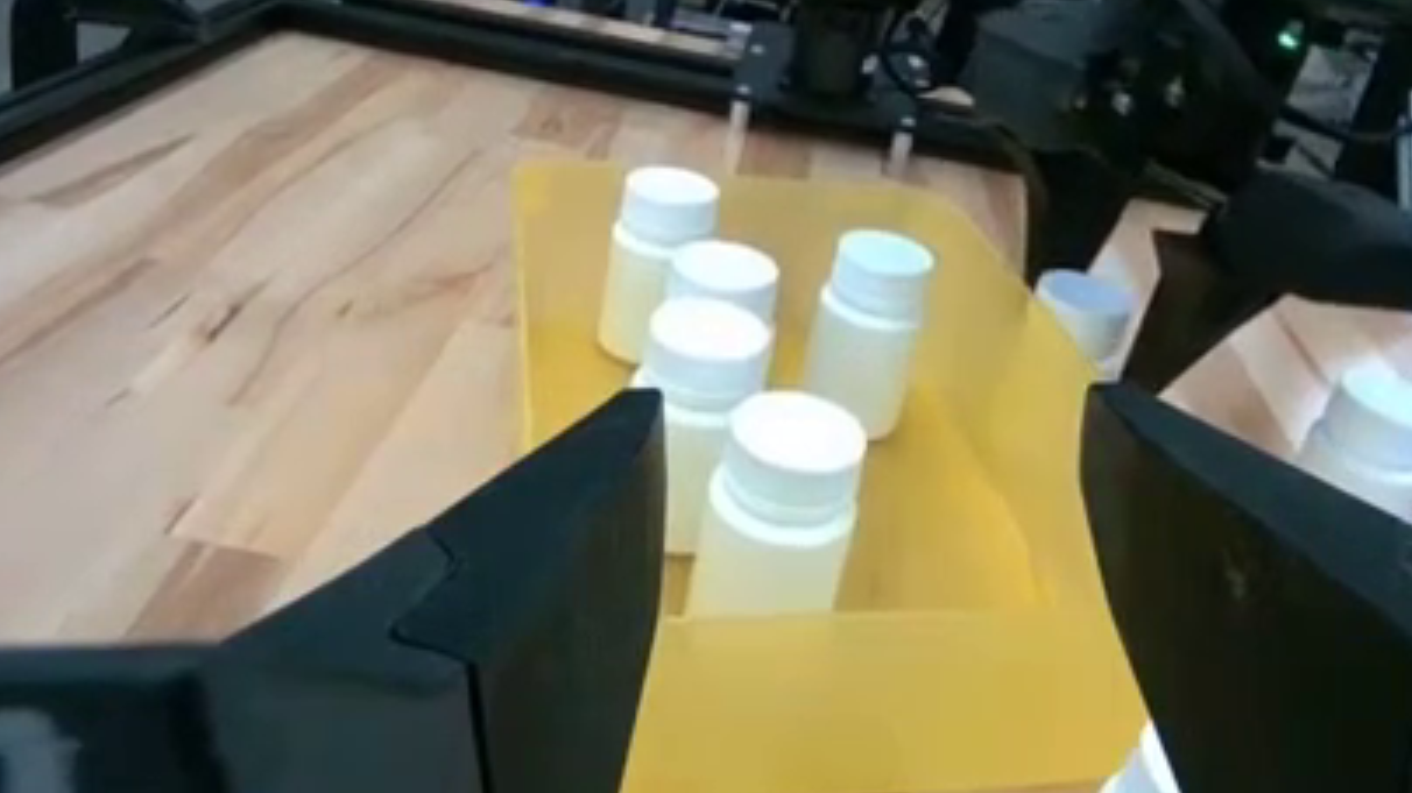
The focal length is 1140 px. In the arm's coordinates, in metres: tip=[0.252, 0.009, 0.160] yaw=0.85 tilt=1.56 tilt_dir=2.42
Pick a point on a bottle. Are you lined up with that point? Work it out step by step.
Bottle: pixel (788, 476)
Going straight down, the gripper lands: below the picture
Gap right in the picture ~ 0.008 m
Gap up in the picture ~ 0.144 m
Picture right, in the arm's axes = (cos(yaw), sin(yaw)) = (cos(0.85), sin(0.85)) = (0.660, 0.751)
Picture up, in the arm's axes = (-sin(yaw), cos(yaw)) = (-0.751, 0.660)
Move = gap right * picture right + gap up * picture up = 0.008 * (0.660, 0.751) + 0.144 * (-0.751, 0.660) = (-0.103, 0.101) m
New position = tip + move = (0.252, 0.009) + (-0.103, 0.101) = (0.149, 0.110) m
Length of the move = sqrt((-0.103)**2 + 0.101**2) = 0.144 m
Lined up (within 0.02 m)? 0.144 >= 0.02, so no
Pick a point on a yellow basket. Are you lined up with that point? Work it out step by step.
Yellow basket: pixel (941, 689)
Going straight down, the gripper lands: below the picture
Gap right in the picture ~ 0.050 m
Gap up in the picture ~ 0.112 m
Picture right, in the arm's axes = (cos(yaw), sin(yaw)) = (cos(0.85), sin(0.85)) = (0.660, 0.751)
Picture up, in the arm's axes = (-sin(yaw), cos(yaw)) = (-0.751, 0.660)
Move = gap right * picture right + gap up * picture up = 0.050 * (0.660, 0.751) + 0.112 * (-0.751, 0.660) = (-0.051, 0.111) m
New position = tip + move = (0.252, 0.009) + (-0.051, 0.111) = (0.201, 0.120) m
Length of the move = sqrt((-0.051)**2 + 0.111**2) = 0.122 m
Lined up (within 0.02 m)? 0.122 >= 0.02, so no
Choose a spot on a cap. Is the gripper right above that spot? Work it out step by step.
Cap: pixel (672, 197)
Going straight down, the gripper lands: below the picture
Gap right in the picture ~ -0.038 m
Gap up in the picture ~ 0.304 m
Picture right, in the arm's axes = (cos(yaw), sin(yaw)) = (cos(0.85), sin(0.85)) = (0.660, 0.751)
Picture up, in the arm's axes = (-sin(yaw), cos(yaw)) = (-0.751, 0.660)
Move = gap right * picture right + gap up * picture up = -0.038 * (0.660, 0.751) + 0.304 * (-0.751, 0.660) = (-0.253, 0.172) m
New position = tip + move = (0.252, 0.009) + (-0.253, 0.172) = (-0.001, 0.181) m
Length of the move = sqrt((-0.253)**2 + 0.172**2) = 0.306 m
Lined up (within 0.02 m)? 0.306 >= 0.02, so no
